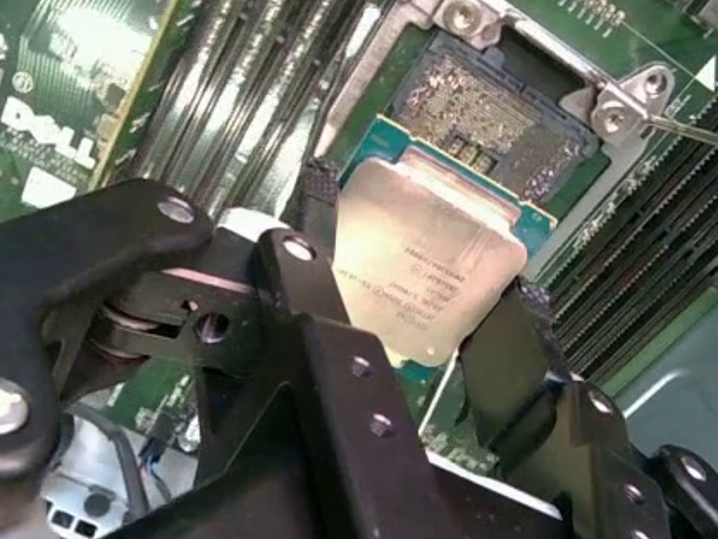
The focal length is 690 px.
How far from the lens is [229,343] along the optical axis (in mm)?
106

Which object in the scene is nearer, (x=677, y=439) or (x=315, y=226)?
(x=315, y=226)

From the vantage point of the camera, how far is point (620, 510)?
87mm

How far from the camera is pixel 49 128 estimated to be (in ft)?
0.617

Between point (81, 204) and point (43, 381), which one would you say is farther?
point (81, 204)

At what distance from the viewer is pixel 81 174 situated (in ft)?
0.639

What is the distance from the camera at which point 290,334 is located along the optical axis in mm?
90

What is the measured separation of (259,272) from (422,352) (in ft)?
0.204

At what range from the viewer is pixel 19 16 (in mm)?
174

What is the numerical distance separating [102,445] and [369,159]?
19.0 cm

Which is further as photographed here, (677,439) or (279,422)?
(677,439)

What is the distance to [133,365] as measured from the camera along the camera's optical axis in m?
0.102

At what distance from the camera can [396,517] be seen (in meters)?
0.066

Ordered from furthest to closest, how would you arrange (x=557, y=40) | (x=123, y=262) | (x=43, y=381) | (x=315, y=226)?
(x=557, y=40) → (x=315, y=226) → (x=123, y=262) → (x=43, y=381)

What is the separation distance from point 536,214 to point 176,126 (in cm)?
9.6

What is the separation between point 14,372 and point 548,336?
0.100 meters

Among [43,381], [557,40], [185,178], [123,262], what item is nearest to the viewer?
[43,381]

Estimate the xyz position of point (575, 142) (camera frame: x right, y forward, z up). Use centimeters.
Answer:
(5.6, 18.0, 3.3)

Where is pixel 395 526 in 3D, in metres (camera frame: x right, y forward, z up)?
(0.003, 0.064, -0.025)

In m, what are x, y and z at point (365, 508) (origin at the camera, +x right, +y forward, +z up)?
(0.001, 0.065, -0.023)

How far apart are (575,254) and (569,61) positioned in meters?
0.057

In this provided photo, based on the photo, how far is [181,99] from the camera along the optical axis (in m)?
0.179
